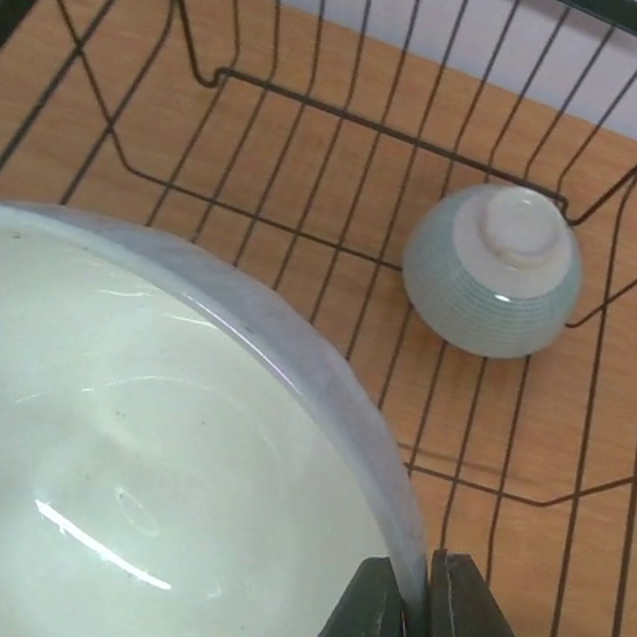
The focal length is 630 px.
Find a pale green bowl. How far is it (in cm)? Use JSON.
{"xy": [492, 272], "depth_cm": 34.3}
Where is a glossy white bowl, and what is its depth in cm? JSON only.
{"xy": [112, 517], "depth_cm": 14.1}
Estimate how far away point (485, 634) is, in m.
0.066
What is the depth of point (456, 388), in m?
0.392
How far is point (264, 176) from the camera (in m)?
0.415
